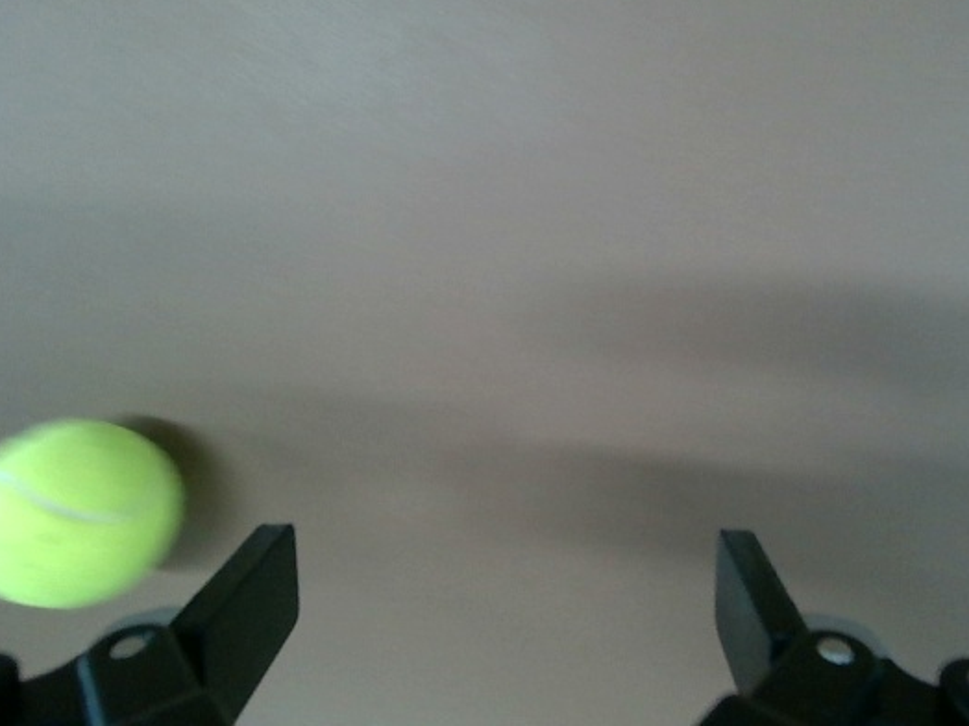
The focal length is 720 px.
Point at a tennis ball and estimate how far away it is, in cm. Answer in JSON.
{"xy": [71, 505], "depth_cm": 23.6}
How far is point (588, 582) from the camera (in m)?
0.274
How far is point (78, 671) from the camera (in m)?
0.102
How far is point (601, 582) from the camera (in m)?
0.274
